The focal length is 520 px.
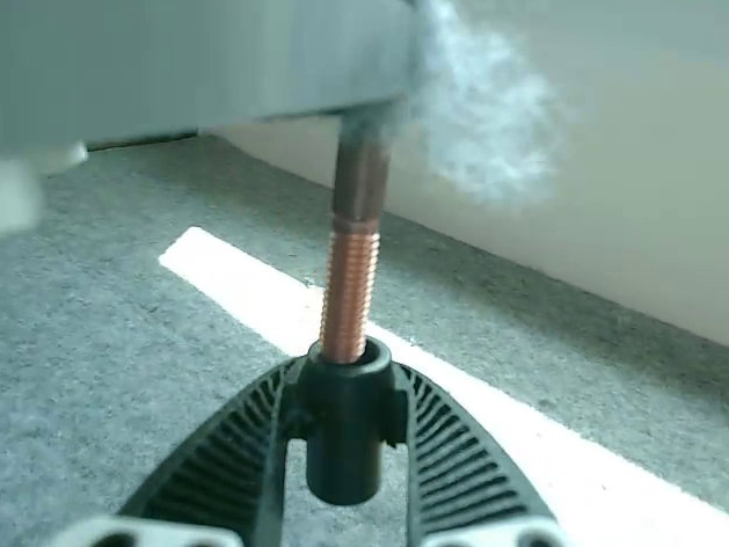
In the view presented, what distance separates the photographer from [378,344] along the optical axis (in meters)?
0.12

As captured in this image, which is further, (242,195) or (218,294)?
(242,195)

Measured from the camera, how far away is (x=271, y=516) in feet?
0.27

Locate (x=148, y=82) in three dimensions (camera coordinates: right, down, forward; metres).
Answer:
(-0.020, -0.018, 0.049)

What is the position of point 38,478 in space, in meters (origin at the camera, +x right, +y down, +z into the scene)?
(-0.153, 0.096, 0.249)

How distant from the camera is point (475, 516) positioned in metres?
0.08

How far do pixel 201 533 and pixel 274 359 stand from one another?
27.3 centimetres

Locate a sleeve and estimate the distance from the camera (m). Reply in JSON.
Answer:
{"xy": [341, 429], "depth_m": 0.115}

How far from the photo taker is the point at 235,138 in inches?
28.11

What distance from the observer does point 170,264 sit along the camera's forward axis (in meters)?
0.43

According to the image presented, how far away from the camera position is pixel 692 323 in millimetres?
427

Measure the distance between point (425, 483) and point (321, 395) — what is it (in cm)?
3.3

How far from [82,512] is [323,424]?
7.19 inches

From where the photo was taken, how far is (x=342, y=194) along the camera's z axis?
0.10 meters

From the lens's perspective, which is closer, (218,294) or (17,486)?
(17,486)

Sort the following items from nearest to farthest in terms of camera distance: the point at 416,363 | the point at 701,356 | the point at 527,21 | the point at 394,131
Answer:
the point at 394,131, the point at 416,363, the point at 701,356, the point at 527,21

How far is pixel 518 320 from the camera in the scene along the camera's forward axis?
416 millimetres

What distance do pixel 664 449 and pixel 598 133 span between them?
24.8cm
